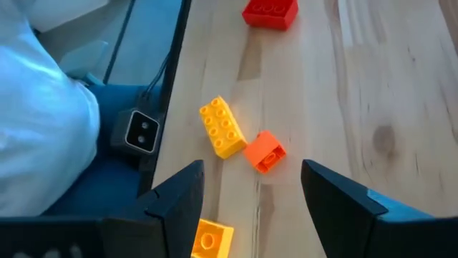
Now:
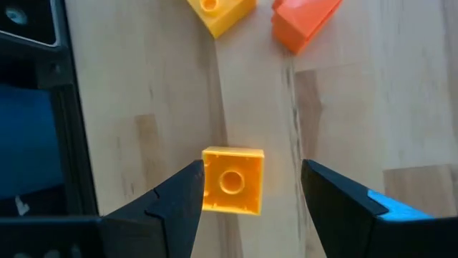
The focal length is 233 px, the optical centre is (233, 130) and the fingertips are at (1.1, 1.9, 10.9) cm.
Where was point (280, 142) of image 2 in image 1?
[246, 223]
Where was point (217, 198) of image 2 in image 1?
[197, 250]
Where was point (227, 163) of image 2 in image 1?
[208, 229]
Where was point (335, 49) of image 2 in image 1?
[285, 174]
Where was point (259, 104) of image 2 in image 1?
[239, 199]
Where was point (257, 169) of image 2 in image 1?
[222, 235]
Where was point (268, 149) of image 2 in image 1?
[238, 228]
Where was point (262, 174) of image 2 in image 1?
[228, 241]
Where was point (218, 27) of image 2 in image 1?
[223, 154]
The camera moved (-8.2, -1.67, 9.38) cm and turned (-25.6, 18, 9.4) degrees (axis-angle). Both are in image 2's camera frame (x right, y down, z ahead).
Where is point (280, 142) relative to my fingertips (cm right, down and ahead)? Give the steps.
Same point in image 1: (246, 223)
Lens distortion: small
Without the rotation = (246, 223) rotated by (25.6, -18, -9.4) degrees = (178, 118)
Shift in x = 178 - 280 = -102 px
Pixels from centre = 178 - 233 = -55 px
Depth = (focal length · move right - pixels from centre · move ahead) / shift = (233 · (-8.2) - (-55) · 9.38) / (-102) = (-1910.6 - (-515.9)) / (-102) = -1394.7 / (-102) = 13.7 cm
Right of the camera = (x - centre x) · depth / focal length = (280 - 233) · 13.7 / 233 = 2.8 cm
Down from the camera = (y - centre y) · depth / focal length = (142 - 130) · 13.7 / 233 = 0.7 cm
Offset = (right, down, depth) - fingertips = (2.8, 0.7, 13.7) - (1.1, 1.9, 10.9) = (1.7, -1.2, 2.8) cm
Is that point where the fingertips would close? no
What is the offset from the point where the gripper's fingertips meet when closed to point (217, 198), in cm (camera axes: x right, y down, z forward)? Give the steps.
Same point in image 1: (197, 250)
Lens distortion: small
Without the rotation = (197, 250) rotated by (25.6, -18, -9.4) degrees = (136, 151)
Shift in x = 136 - 217 = -81 px
Pixels from centre = 136 - 233 = -97 px
Depth = (focal length · move right - pixels from centre · move ahead) / shift = (233 · (-8.2) - (-97) · 9.38) / (-81) = (-1910.6 - (-909.86)) / (-81) = -1000.74 / (-81) = 12.4 cm
Right of the camera = (x - centre x) · depth / focal length = (217 - 233) · 12.4 / 233 = -0.9 cm
Down from the camera = (y - centre y) · depth / focal length = (198 - 130) · 12.4 / 233 = 3.6 cm
Offset = (right, down, depth) - fingertips = (-0.9, 3.6, 12.4) - (1.1, 1.9, 10.9) = (-2.0, 1.7, 1.5) cm
Is that point where the fingertips would close? no
